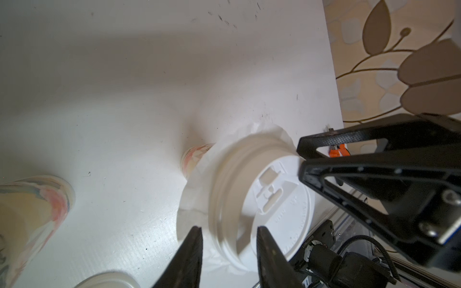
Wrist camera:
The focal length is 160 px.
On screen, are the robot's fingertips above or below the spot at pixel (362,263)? above
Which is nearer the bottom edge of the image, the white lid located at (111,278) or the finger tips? the white lid located at (111,278)
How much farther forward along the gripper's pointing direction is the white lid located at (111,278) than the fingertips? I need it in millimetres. 53 mm
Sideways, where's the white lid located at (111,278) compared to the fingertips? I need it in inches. left 6.3 in
